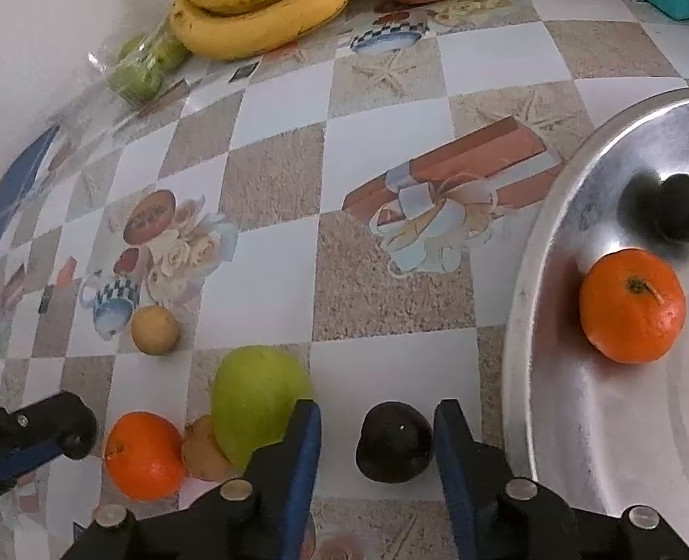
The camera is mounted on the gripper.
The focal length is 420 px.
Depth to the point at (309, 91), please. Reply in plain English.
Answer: The point at (309, 91) appears at a camera distance of 9.5 in.
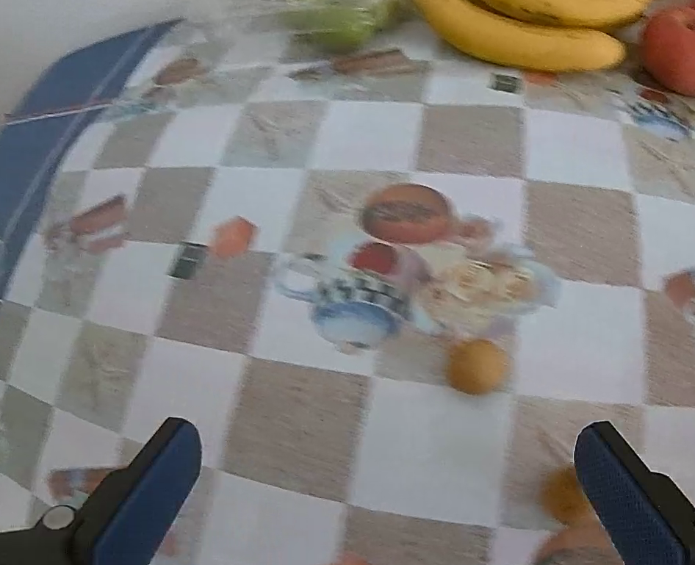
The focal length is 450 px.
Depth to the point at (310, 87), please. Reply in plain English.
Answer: The point at (310, 87) appears at a camera distance of 12.5 in.
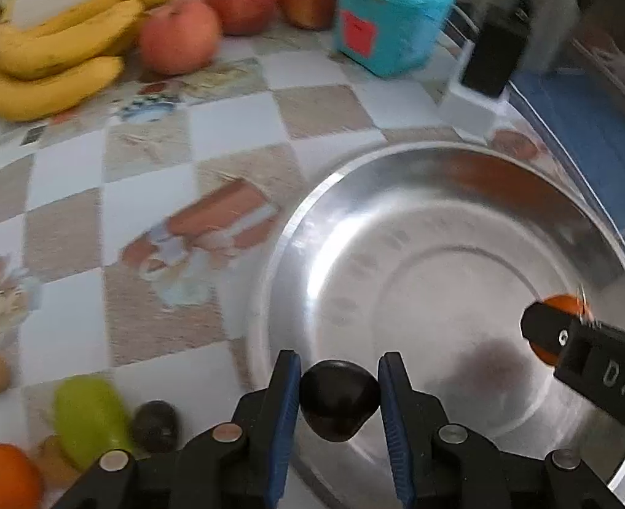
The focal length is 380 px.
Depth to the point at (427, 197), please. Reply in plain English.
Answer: The point at (427, 197) appears at a camera distance of 9.1 in.
